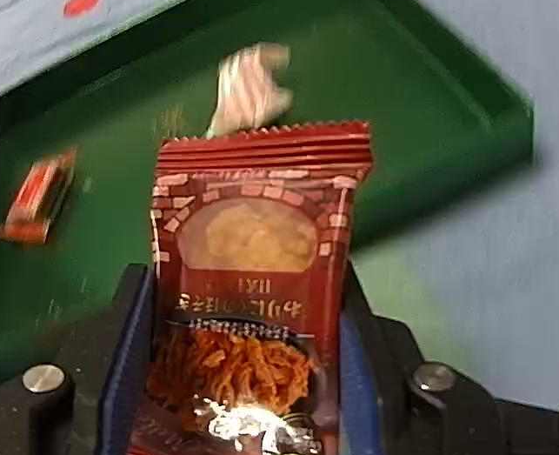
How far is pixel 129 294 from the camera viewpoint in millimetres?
108

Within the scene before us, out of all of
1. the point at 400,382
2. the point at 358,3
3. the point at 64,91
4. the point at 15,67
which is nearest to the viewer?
the point at 400,382

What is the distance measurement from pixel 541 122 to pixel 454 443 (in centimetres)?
19.7

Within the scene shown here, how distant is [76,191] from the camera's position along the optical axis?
0.978 ft

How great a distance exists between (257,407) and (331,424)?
0.016 meters

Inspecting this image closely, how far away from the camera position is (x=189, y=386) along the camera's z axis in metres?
0.113

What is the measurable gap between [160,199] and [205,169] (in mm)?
13

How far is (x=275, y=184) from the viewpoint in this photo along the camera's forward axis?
0.387 feet

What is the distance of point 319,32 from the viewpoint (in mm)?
316

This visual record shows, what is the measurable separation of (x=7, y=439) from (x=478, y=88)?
23.4cm

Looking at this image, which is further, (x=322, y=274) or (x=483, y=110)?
(x=483, y=110)

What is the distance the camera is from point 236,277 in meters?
0.116

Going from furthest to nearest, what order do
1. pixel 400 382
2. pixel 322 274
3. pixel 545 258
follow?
pixel 545 258 → pixel 322 274 → pixel 400 382

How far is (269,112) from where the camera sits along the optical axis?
26.2 cm

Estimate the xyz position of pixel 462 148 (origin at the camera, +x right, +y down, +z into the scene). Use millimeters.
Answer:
(72, -29, 200)

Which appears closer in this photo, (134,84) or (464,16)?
(464,16)

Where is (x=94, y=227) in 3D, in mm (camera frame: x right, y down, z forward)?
(-99, 2, 277)

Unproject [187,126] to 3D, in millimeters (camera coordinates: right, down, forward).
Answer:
(-53, -58, 301)

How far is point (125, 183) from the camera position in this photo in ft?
0.951

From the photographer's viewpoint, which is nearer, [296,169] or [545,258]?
[296,169]

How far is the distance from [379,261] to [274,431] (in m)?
0.115

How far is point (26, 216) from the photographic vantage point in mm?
277

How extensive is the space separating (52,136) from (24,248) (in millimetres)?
94
